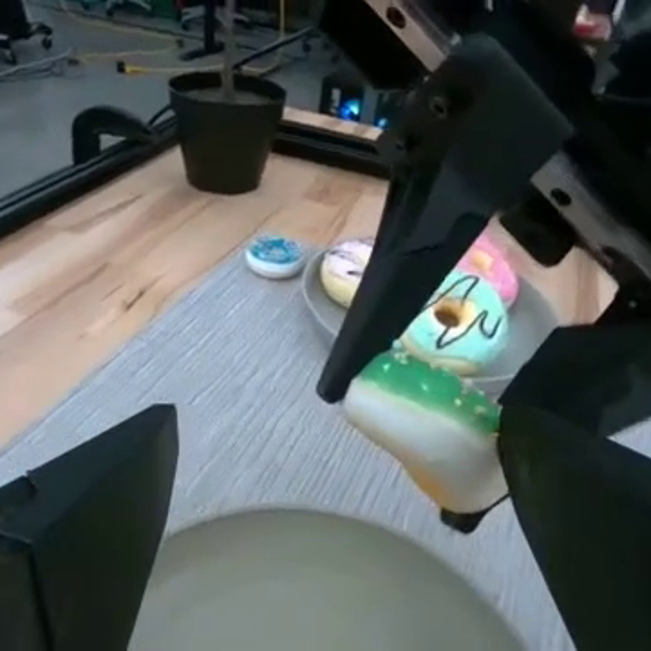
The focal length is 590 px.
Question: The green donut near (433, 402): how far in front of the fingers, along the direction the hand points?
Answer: 7mm from the fingertips.

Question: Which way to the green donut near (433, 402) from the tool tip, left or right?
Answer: Confirmed: right.

